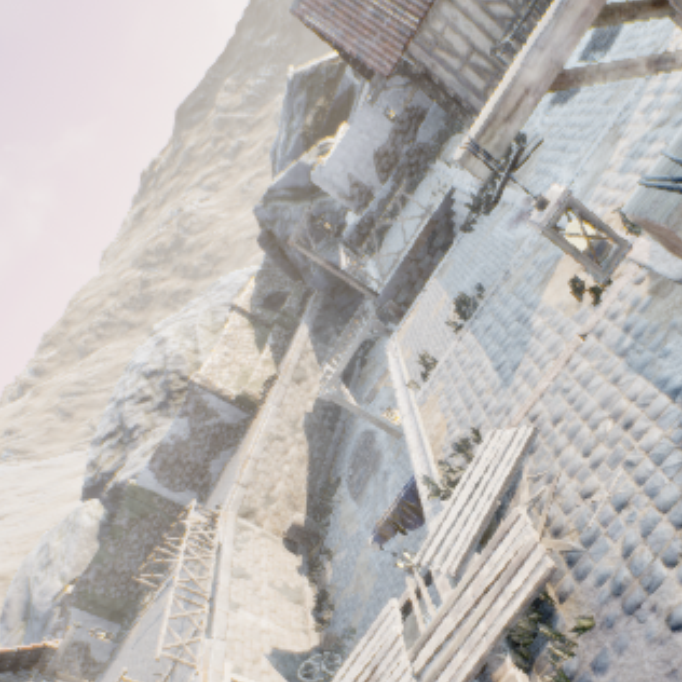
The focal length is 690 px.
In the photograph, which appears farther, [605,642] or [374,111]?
[374,111]

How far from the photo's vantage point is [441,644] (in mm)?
6557

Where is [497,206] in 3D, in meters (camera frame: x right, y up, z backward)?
(3.44, 2.81, -15.31)

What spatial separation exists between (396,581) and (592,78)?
15.3 metres

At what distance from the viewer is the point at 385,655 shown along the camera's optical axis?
24.8 ft

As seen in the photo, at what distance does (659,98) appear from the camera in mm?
10326

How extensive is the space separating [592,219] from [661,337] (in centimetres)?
324

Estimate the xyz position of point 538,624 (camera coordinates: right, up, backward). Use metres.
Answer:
(1.64, -2.36, -5.29)

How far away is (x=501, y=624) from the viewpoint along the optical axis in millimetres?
5771

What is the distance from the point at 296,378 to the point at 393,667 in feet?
83.6

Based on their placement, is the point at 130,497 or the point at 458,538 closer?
the point at 458,538

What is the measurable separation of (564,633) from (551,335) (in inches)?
181

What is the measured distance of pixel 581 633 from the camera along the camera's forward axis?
197 inches

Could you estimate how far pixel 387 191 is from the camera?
90.8 feet

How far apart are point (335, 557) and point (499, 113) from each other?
809 inches

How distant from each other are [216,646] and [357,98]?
31.2 metres

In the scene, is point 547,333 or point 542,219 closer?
point 542,219

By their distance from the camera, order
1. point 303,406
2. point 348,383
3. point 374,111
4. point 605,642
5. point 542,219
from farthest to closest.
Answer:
point 348,383 → point 303,406 → point 374,111 → point 605,642 → point 542,219

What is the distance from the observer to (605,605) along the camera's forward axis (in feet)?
16.8

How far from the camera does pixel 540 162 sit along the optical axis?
46.1ft

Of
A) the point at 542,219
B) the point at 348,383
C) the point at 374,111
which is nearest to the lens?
the point at 542,219

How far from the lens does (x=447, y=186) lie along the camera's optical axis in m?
21.5

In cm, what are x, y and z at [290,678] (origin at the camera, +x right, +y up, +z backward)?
(-135, -870, -1706)
